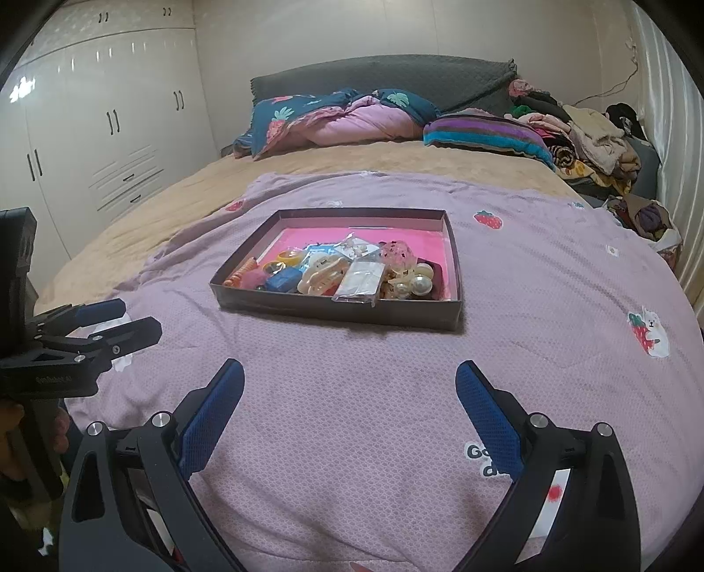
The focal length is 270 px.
Q1. Estimate the distance from the camera to the spot at x=489, y=93. Answer in mm. Number only.
A1. 1368

Q2. Let me know the depth of the spot at x=529, y=203. Answer in mm. Number only.
A2. 501

Q3. Give the depth of the spot at x=507, y=320 relative to the camera. Answer in mm. Number only.
A3. 263

Q4. distance from camera to the spot at x=337, y=422, in mm? Number only.
A4. 203

Q5. Depth of the spot at x=166, y=396 from the viewer, in mm? Number only.
A5. 224

Q6. How far is the spot at x=303, y=505 from me, looking through this camera, in mm? Number only.
A6. 147

Q7. Estimate the distance from the camera to the spot at x=431, y=505. Answer in mm. Number only.
A7. 139

